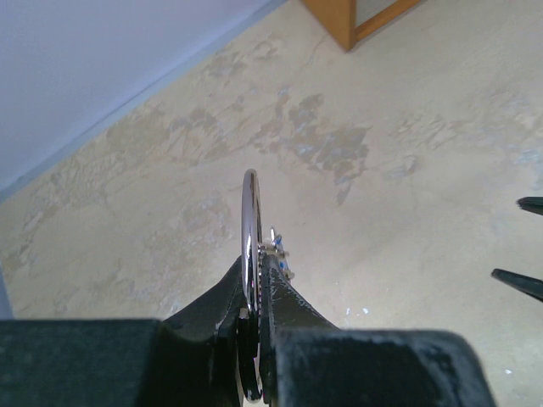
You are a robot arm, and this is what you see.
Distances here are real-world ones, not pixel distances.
- Please estimate how far point (102, 125) lies from point (517, 212).
- Approx. 0.648m.
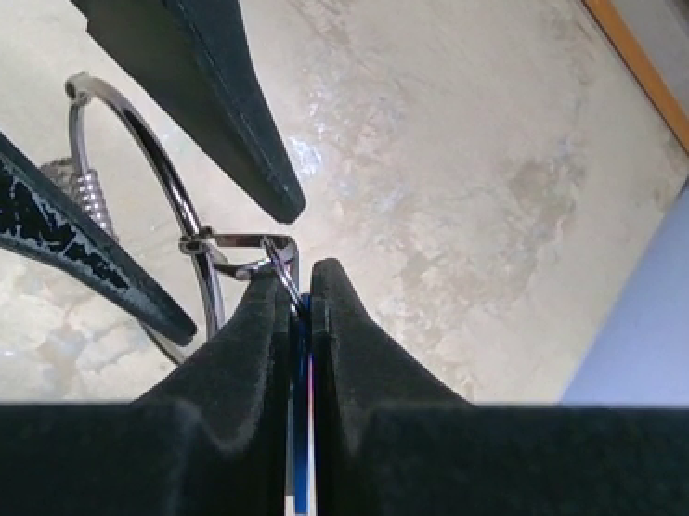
- Please estimate how far point (116, 134) lies from point (129, 234).
- Approx. 0.065m.
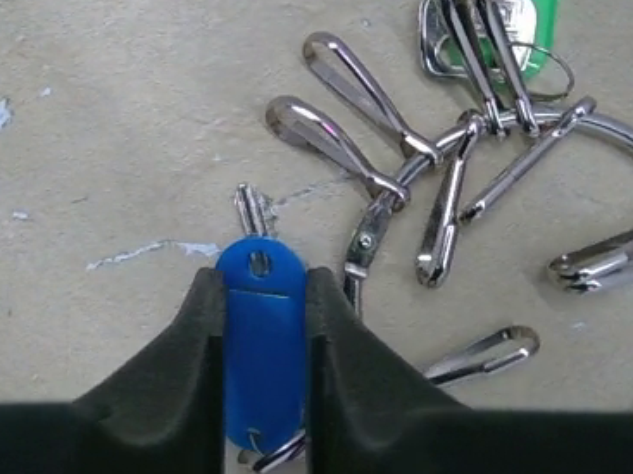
- Please estimate how far point (507, 381) lies from point (223, 183).
- Approx. 0.080m.
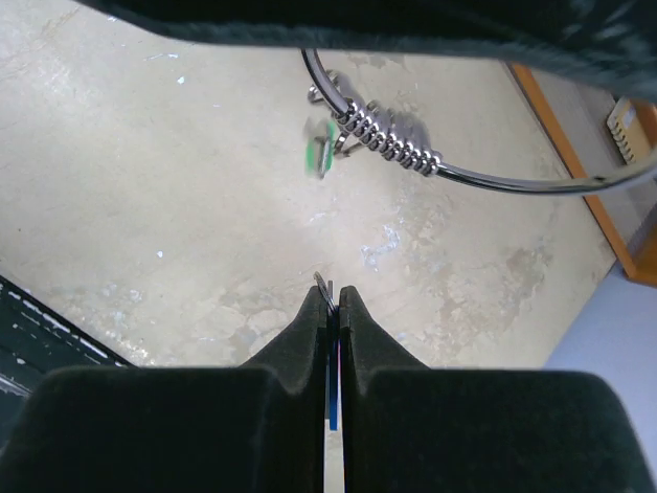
- Please estimate how far point (469, 314) lies from point (284, 93).
- Approx. 0.369m.
